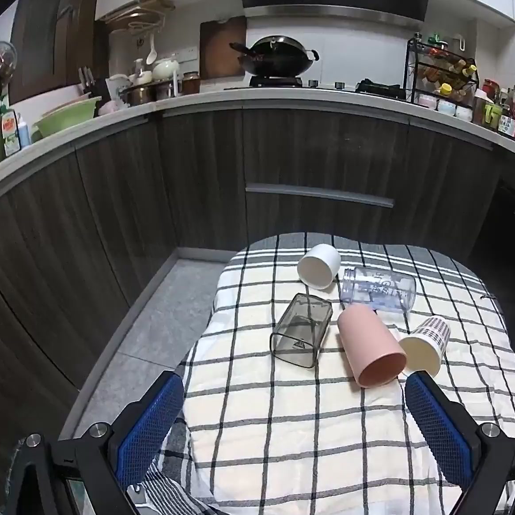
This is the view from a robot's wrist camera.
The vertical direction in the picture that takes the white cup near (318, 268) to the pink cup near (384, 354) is down.
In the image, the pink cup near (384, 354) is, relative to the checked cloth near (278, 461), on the right.
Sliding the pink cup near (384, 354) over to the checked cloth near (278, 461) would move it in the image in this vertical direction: down.
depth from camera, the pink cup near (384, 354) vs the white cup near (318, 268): closer
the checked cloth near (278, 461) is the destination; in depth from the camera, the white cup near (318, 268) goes closer
